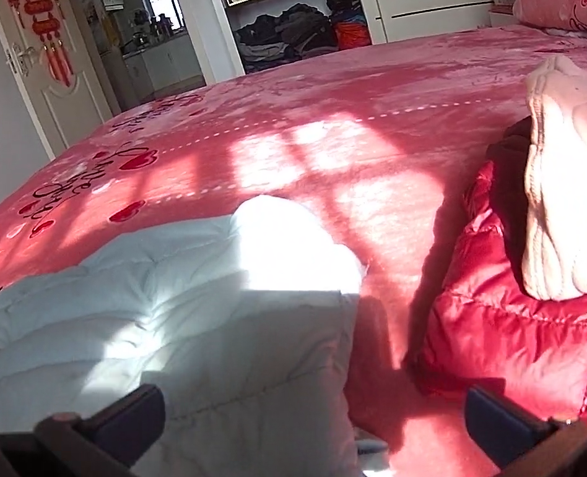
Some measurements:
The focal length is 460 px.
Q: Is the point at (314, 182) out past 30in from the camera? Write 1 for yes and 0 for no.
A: 0
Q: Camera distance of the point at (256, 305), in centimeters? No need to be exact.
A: 24cm
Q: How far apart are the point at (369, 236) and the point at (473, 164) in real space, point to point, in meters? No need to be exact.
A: 0.14m
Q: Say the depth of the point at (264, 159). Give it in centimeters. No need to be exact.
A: 58cm
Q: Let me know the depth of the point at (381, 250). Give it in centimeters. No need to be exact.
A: 34cm
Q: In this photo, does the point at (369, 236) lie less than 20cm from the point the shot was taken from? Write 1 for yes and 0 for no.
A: 0
